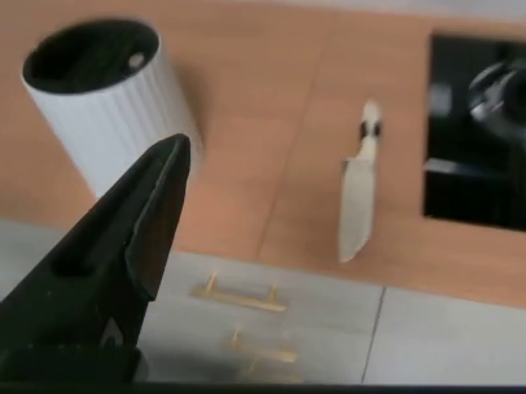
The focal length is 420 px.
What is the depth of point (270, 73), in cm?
70.2
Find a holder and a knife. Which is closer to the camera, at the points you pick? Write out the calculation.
Holder: pixel (114, 96), depth ~ 40.1 cm
Knife: pixel (358, 184), depth ~ 53.8 cm
Depths: 40.1 < 53.8
Closer: holder
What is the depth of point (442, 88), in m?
0.663
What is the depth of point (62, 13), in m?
0.843
